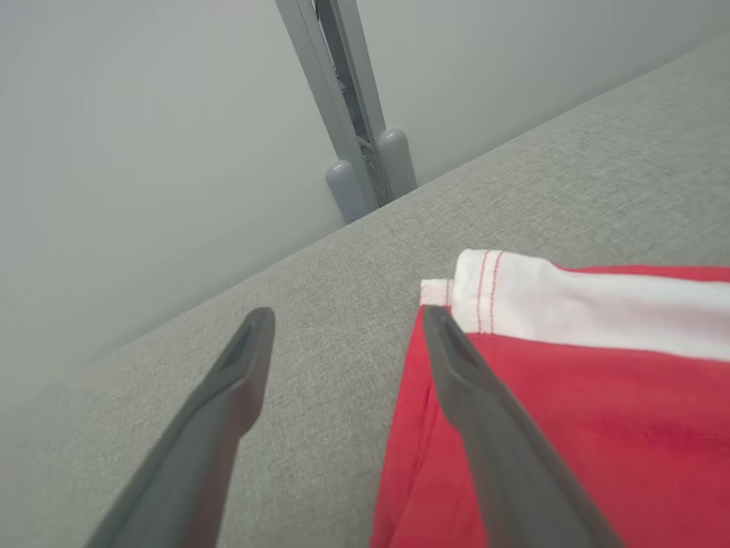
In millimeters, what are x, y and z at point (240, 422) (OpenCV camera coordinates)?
(-26, 31, 76)

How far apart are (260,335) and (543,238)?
0.14 meters

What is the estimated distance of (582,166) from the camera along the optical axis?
19.6 centimetres

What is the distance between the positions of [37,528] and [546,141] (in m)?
0.33

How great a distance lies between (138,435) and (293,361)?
0.09 meters

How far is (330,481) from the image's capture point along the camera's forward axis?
13.5cm

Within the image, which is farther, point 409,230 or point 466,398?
point 409,230

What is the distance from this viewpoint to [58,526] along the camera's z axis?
0.16m

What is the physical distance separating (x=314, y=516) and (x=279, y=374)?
63 mm

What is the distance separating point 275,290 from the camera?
8.31 inches

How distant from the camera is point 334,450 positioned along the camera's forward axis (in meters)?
0.14

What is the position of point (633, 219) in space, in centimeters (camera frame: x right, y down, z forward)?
(11.9, -2.4, 16.5)

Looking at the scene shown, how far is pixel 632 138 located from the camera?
19.8 cm

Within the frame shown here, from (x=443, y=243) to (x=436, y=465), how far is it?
4.18 inches

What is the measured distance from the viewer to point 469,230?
0.630ft

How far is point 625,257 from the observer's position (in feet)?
0.51

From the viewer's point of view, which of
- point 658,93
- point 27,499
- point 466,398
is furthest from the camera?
point 658,93

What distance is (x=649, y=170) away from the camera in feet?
0.59

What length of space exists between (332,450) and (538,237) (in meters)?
0.13

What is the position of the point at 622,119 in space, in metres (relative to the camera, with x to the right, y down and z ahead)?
(0.144, -0.086, 0.211)

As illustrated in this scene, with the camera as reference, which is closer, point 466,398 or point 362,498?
point 466,398

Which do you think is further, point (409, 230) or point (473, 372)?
point (409, 230)

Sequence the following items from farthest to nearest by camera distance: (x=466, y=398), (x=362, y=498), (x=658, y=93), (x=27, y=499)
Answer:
(x=658, y=93) > (x=27, y=499) > (x=362, y=498) > (x=466, y=398)
